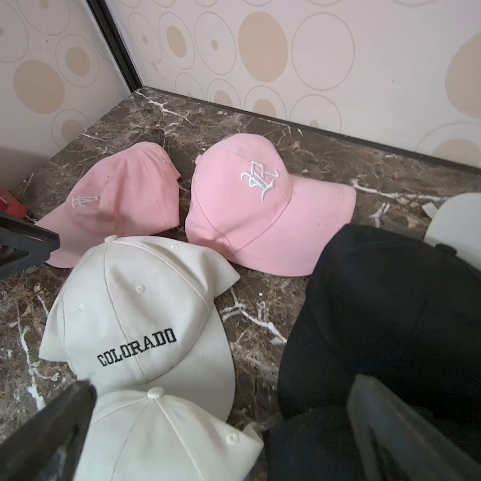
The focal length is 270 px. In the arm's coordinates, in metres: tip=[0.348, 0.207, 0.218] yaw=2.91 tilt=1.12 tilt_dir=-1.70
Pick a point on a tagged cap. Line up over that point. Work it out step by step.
Tagged cap: at (135, 331)
Where the gripper would land: (264, 428)
Offset right in the image ~ -0.118 m
Offset up in the image ~ 0.074 m
Image right, in the arm's axes = (cos(yaw), sin(yaw)) = (cos(2.91), sin(2.91)) = (-0.973, 0.230)
Image up, in the arm's axes = (-sin(yaw), cos(yaw)) = (-0.230, -0.973)
Move = offset right * image right + offset up * image up = -0.118 * (-0.973, 0.230) + 0.074 * (-0.230, -0.973) = (0.098, -0.099) m
New position = tip + move = (0.348, 0.207) + (0.098, -0.099) = (0.446, 0.108) m
Distance to move = sqrt(0.098**2 + (-0.099)**2) = 0.139 m
Lined up before moving (within 0.02 m)? 0.139 >= 0.02, so no
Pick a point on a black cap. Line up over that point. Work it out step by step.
Black cap: at (405, 318)
Where the gripper would land: (264, 428)
Offset right in the image ~ 0.117 m
Offset up in the image ~ 0.063 m
Image right, in the arm's axes = (cos(yaw), sin(yaw)) = (cos(2.91), sin(2.91)) = (-0.973, 0.230)
Image up, in the arm's axes = (-sin(yaw), cos(yaw)) = (-0.230, -0.973)
Move = offset right * image right + offset up * image up = 0.117 * (-0.973, 0.230) + 0.063 * (-0.230, -0.973) = (-0.128, -0.034) m
New position = tip + move = (0.348, 0.207) + (-0.128, -0.034) = (0.220, 0.173) m
Distance to move = sqrt((-0.128)**2 + (-0.034)**2) = 0.132 m
Lined up before moving (within 0.02 m)? 0.132 >= 0.02, so no
